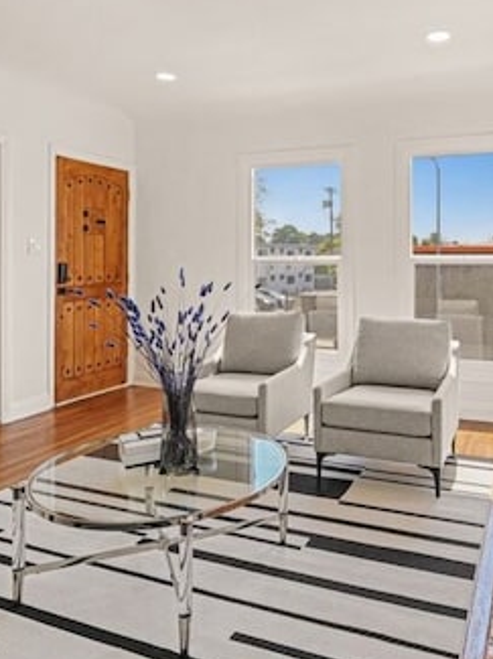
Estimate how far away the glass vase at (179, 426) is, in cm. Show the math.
Edge pixels: (186, 378), (179, 475)
True size ≈ 38.8 cm
Size in the image = √((186 − 179)² + (475 − 378)²) = 97 px
Focal length ≈ 600 px
Distance = focal length × true size ÷ size in the image = 600 × 38.8 ÷ 97 = 240.0 cm
